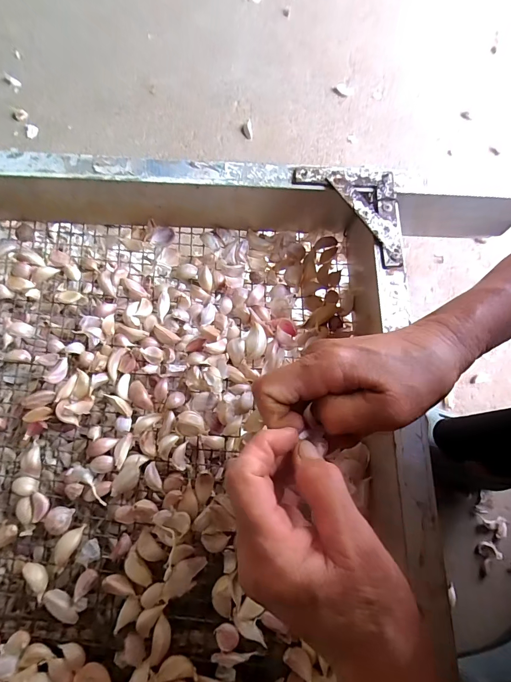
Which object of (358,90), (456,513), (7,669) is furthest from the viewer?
(358,90)

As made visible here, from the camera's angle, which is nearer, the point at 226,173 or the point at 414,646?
the point at 414,646

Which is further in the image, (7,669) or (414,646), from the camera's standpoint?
(7,669)

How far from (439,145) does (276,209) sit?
500mm

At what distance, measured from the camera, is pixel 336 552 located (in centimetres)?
15.8

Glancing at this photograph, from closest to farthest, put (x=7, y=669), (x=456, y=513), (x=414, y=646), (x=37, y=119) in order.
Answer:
1. (x=414, y=646)
2. (x=7, y=669)
3. (x=456, y=513)
4. (x=37, y=119)

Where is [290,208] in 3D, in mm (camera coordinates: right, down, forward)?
(35, -132, 350)

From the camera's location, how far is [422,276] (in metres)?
0.542

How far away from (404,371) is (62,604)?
324 millimetres

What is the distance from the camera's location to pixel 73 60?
57.8 cm

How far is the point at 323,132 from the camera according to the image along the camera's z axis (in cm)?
61.1

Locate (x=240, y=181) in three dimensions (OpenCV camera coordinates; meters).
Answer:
(-0.014, -0.141, 0.310)

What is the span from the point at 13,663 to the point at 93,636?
0.059 m

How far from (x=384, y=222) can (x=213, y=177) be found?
6.07 inches

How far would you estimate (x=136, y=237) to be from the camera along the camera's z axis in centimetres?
38.1

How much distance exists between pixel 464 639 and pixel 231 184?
1.897ft

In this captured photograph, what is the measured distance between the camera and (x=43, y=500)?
12.30 inches

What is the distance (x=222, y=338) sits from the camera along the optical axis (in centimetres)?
34.8

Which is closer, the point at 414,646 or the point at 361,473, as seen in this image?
the point at 414,646

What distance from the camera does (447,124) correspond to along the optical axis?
0.653 m

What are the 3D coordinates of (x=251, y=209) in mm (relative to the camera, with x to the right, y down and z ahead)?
(-4, -131, 348)

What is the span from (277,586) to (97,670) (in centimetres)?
23.5

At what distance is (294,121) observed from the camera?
599 millimetres
